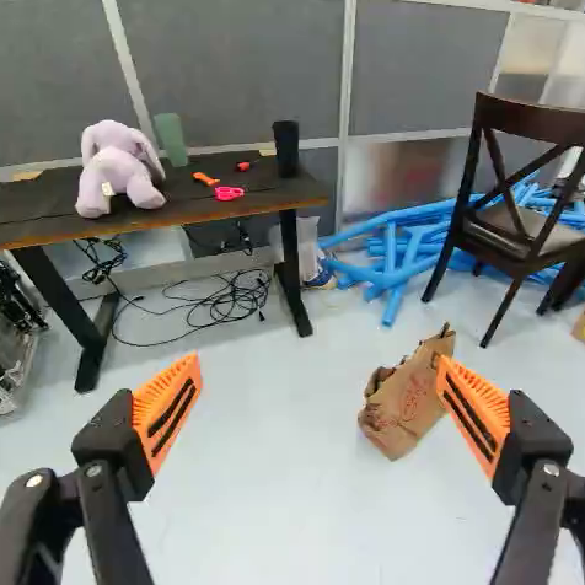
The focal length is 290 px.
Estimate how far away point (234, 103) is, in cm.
126.4
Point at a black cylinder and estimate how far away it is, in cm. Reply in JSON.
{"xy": [285, 129], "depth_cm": 97.1}
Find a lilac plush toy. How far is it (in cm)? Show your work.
Pixel: (116, 149)
Endpoints: (83, 170), (161, 166)
Apparent size = sqrt((161 - 83)**2 + (170 - 166)**2) = 78 px
Physical size ~ 22.0 cm
Depth = focal length * physical size / apparent size = 290 * 22.0 / 78 = 81.8 cm
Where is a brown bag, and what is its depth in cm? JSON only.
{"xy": [402, 407], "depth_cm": 88.9}
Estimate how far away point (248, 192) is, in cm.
96.3
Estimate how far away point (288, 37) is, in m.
1.174
